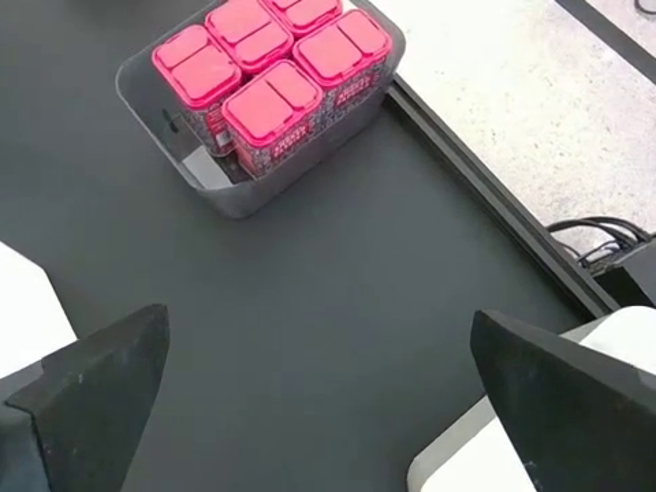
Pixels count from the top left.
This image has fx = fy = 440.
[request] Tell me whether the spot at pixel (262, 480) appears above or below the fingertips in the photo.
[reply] Below.
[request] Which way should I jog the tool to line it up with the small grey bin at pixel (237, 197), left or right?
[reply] Left.
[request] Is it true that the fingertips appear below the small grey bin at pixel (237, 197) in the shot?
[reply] Yes.
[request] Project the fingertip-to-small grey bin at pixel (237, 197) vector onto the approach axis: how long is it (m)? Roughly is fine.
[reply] 0.23 m.
